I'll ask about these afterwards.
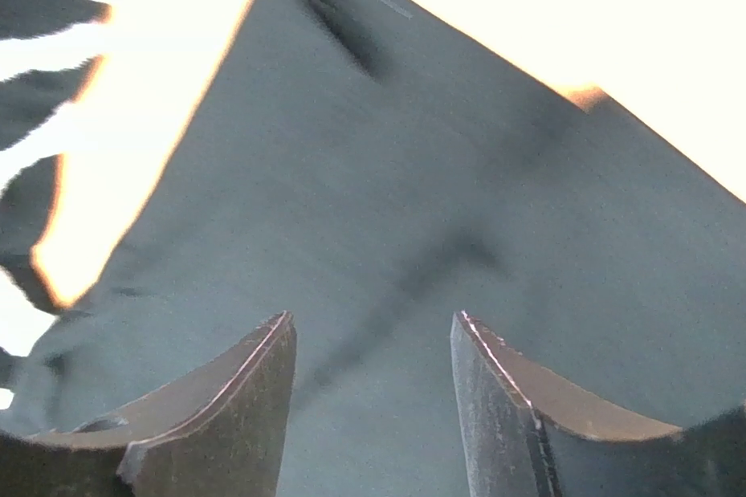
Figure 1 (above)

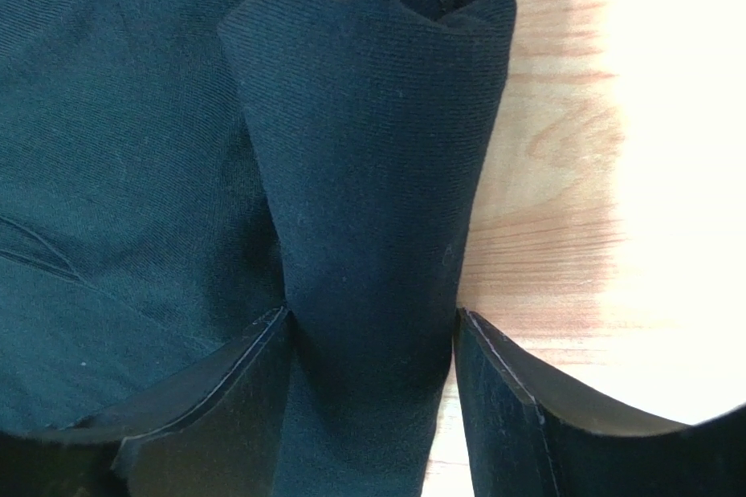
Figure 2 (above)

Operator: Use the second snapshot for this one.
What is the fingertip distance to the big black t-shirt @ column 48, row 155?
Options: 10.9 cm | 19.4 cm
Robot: 10.9 cm
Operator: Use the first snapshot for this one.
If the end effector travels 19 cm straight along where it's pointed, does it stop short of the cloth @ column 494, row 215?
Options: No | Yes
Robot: No
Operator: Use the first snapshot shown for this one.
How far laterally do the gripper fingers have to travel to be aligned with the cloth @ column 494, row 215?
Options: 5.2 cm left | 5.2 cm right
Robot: 5.2 cm right
